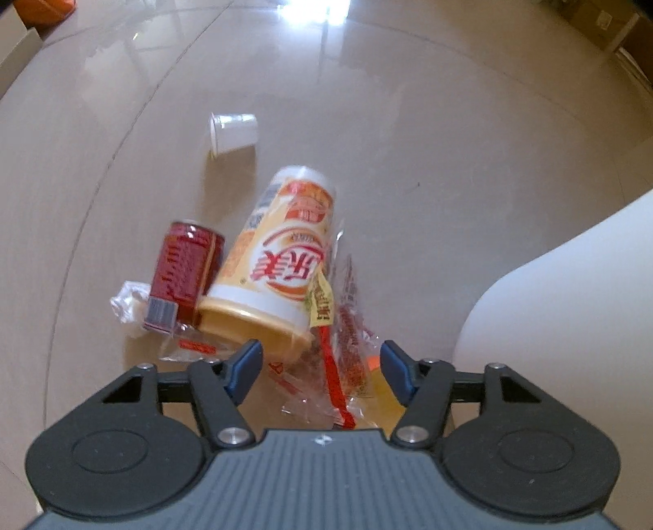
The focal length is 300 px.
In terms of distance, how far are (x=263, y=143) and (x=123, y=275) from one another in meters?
0.175

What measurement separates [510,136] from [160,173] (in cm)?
38.4

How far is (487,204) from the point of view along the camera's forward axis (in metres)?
0.257

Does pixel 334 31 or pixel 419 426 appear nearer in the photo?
pixel 419 426

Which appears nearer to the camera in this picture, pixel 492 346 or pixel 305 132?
pixel 492 346

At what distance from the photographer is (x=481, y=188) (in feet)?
0.851

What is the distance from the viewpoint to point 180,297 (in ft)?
0.630

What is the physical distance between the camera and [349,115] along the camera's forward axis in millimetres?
269

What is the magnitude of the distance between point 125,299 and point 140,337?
0.034m

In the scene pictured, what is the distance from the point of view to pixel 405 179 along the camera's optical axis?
0.255 metres

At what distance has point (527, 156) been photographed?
0.277 metres

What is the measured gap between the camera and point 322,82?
0.917 feet

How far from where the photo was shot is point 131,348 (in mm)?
214

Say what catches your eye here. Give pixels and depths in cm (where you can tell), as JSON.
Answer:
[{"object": "red can", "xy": [183, 265], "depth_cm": 19.6}, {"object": "clear wrapper", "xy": [347, 347]}, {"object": "tiled floor", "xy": [408, 143], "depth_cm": 26.4}, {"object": "tipped yellow cup", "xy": [281, 261], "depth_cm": 17.5}, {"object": "small white cup", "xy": [232, 133], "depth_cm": 23.8}]

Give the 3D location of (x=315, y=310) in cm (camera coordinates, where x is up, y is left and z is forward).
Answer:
(-2.1, 0.6, 18.0)

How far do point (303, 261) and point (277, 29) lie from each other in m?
0.351

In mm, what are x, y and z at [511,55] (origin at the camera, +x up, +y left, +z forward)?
(376, -317, 332)
